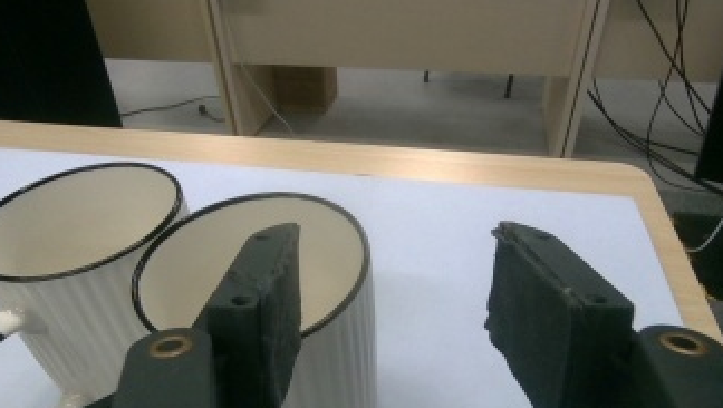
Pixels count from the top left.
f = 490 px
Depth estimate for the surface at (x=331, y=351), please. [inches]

6.3 in

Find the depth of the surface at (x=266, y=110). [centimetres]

208.1 cm

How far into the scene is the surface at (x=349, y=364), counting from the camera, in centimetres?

17.2 cm

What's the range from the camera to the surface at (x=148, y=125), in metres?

2.139 m

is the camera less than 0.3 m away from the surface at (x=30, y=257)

yes

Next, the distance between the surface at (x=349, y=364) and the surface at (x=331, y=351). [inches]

0.7 in

